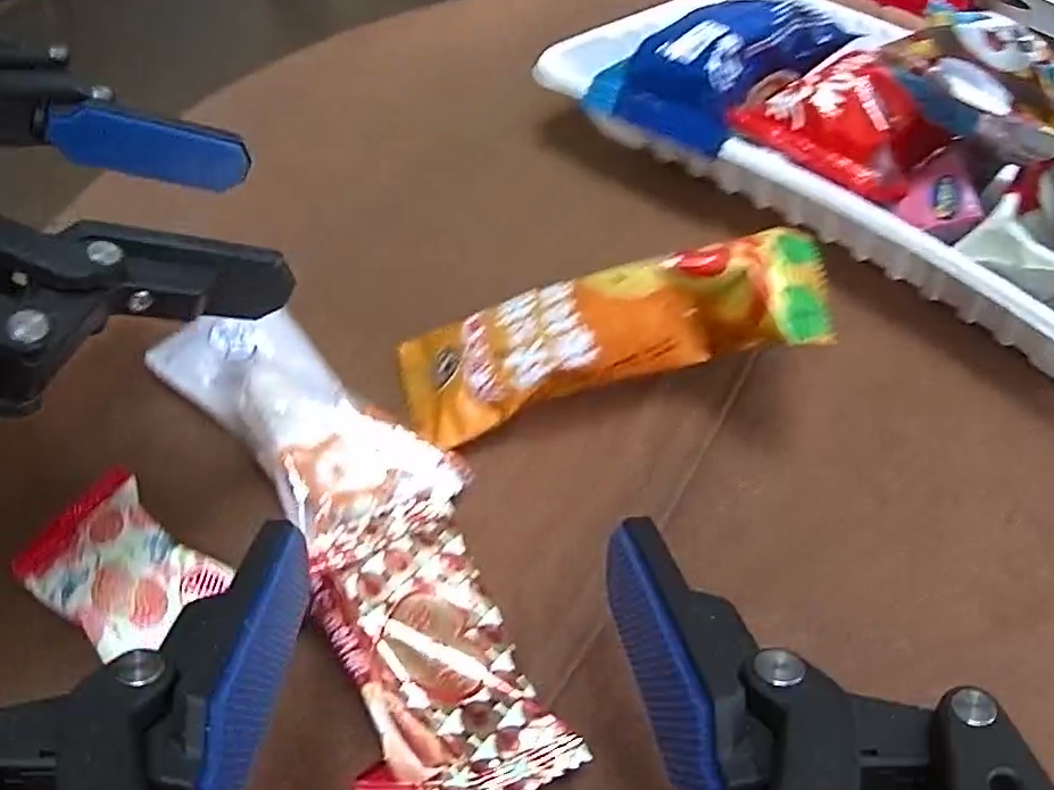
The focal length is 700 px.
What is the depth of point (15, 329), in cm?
10.8
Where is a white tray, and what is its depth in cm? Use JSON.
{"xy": [942, 279], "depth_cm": 18.3}
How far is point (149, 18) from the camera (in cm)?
222.7
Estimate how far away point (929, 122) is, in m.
0.192
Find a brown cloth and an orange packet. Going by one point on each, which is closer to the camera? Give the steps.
Brown cloth: at (916, 514), depth ~ 14.3 cm
Orange packet: at (682, 309), depth ~ 16.3 cm
Depths: 14.3 < 16.3
Closer to the camera: brown cloth
